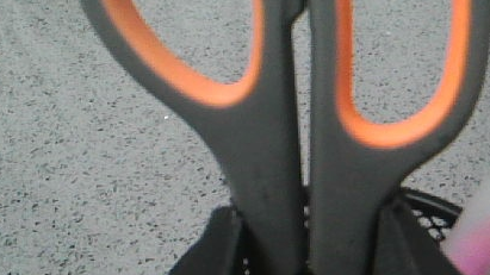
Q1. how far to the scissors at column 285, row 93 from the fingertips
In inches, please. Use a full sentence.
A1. The scissors at column 285, row 93 lies roughly 1.6 inches from the fingertips.

